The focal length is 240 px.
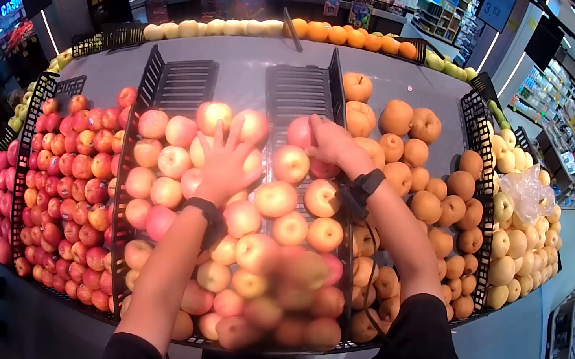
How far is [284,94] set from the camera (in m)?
0.611

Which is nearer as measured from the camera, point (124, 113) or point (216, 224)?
point (216, 224)

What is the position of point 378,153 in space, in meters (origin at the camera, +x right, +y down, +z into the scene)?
(0.208, -0.060, 0.524)

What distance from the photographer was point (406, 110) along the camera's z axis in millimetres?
545

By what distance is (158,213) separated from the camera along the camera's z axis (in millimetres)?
466

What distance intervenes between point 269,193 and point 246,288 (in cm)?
21.1

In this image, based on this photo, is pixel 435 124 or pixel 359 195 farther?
pixel 435 124

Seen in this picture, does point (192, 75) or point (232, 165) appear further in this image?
point (192, 75)

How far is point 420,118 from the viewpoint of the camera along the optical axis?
57.9 cm

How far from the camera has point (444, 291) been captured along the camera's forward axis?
50.7 centimetres

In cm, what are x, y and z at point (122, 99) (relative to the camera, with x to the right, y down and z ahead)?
(-42.9, -21.5, 50.4)

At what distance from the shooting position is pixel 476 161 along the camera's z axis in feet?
1.838

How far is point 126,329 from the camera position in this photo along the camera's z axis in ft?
0.641

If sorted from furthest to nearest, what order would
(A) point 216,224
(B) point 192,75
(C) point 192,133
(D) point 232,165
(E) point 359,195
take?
(B) point 192,75 > (C) point 192,133 > (D) point 232,165 > (A) point 216,224 > (E) point 359,195

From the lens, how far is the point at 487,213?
0.548m

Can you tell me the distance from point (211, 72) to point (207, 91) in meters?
0.063

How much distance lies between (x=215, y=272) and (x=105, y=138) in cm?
44.1

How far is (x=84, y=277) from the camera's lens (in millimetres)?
435

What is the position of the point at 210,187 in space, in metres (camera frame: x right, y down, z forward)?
(-0.145, 0.015, 0.444)

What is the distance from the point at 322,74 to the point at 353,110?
15.8cm

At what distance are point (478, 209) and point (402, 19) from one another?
9.415 feet

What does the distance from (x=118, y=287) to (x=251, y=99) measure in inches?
23.09

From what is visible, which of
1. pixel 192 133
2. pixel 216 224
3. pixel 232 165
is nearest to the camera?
pixel 216 224
